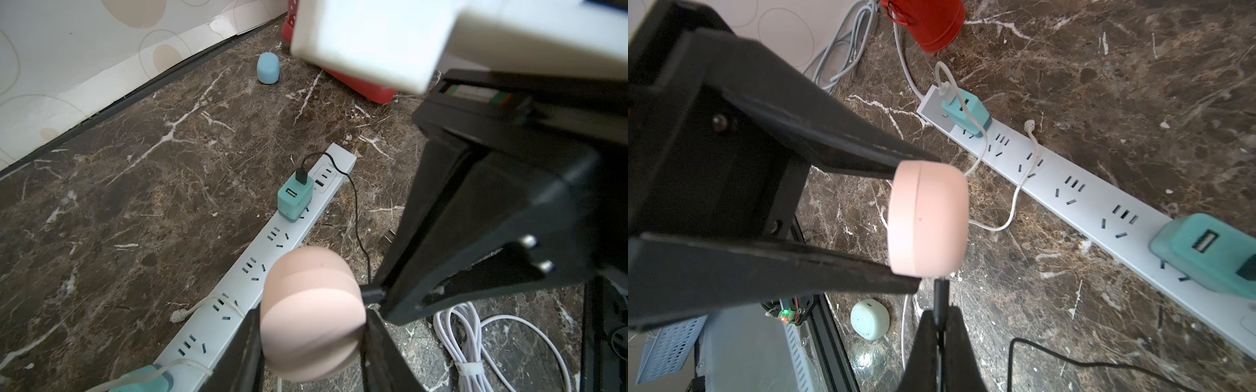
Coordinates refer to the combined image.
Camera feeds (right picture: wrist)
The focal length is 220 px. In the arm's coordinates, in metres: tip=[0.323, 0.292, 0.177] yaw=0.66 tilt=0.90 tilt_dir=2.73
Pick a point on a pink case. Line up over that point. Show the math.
Pink case: pixel (929, 218)
Spot straight below the gripper: (1022, 288)
Error right in the picture ≈ 0.016 m (measured in the arm's xy plane; from this camera angle, the point appears left of the landing spot)
Error up in the picture ≈ 0.034 m
Picture right, in the arm's axes = (cos(yaw), sin(yaw)) = (cos(0.66), sin(0.66)) = (0.790, 0.613)
Picture up, in the arm's axes = (-sin(yaw), cos(yaw)) = (-0.613, 0.790)
Move = error right × picture right + error up × picture up = 0.016 × (0.790, 0.613) + 0.034 × (-0.613, 0.790) = (-0.008, 0.037) m
New position = tip + move = (0.323, 0.292) + (-0.008, 0.037) = (0.315, 0.329) m
Length of the move = √((-0.008)² + 0.037²) = 0.038 m
Already lined up (within 0.02 m)? 0.038 ≥ 0.02, so no
